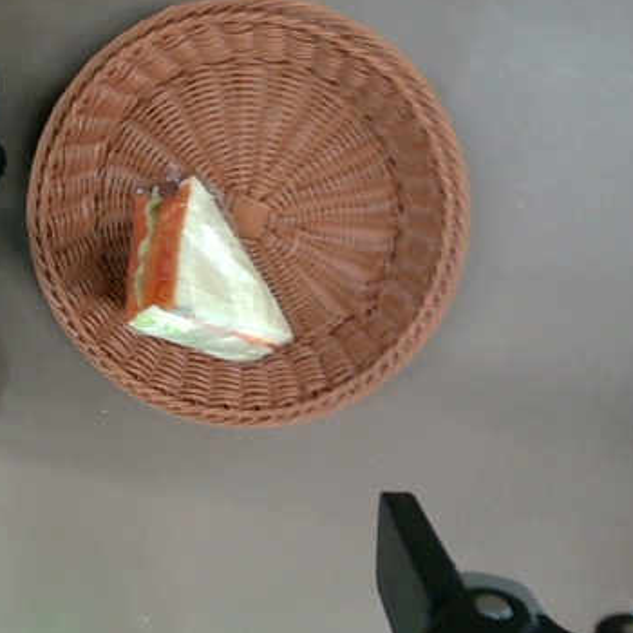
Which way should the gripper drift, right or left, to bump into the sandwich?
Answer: Left.
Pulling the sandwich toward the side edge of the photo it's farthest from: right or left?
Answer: Right.
